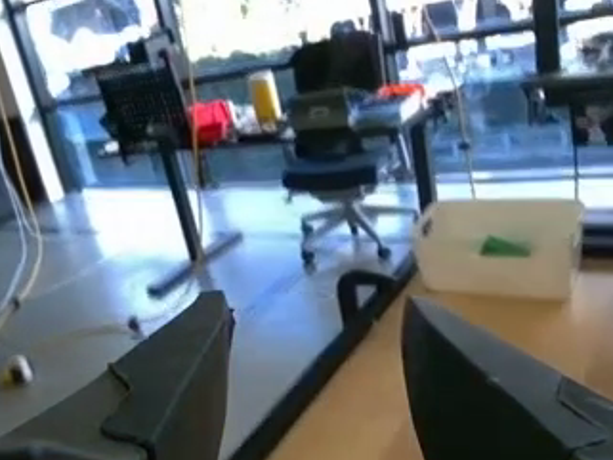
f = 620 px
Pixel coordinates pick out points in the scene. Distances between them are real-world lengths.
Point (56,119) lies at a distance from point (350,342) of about 5.20 m.
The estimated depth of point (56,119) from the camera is 5.29 m.
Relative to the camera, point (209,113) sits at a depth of 2.75 m.
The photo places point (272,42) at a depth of 3.94 m.
